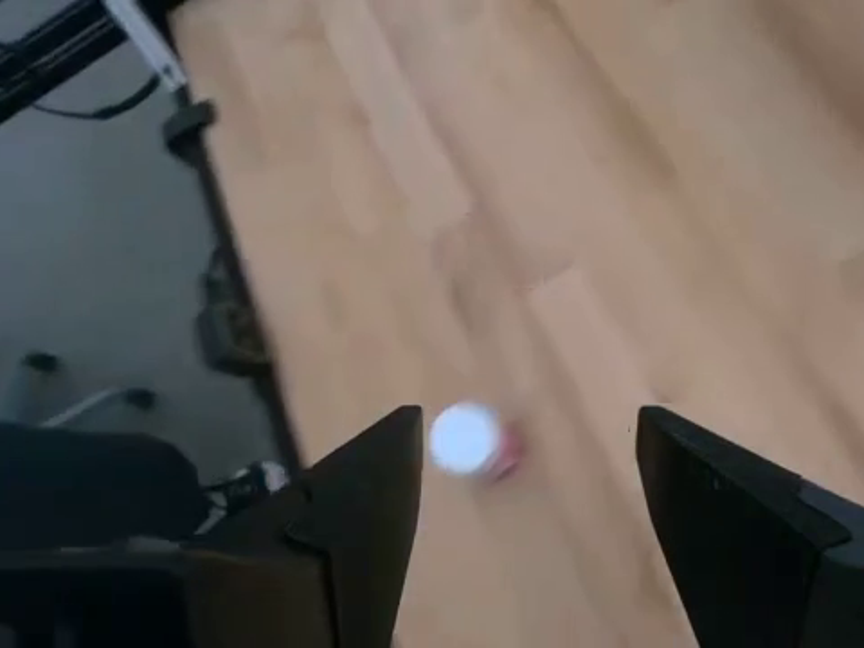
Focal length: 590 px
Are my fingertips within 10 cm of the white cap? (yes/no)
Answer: no
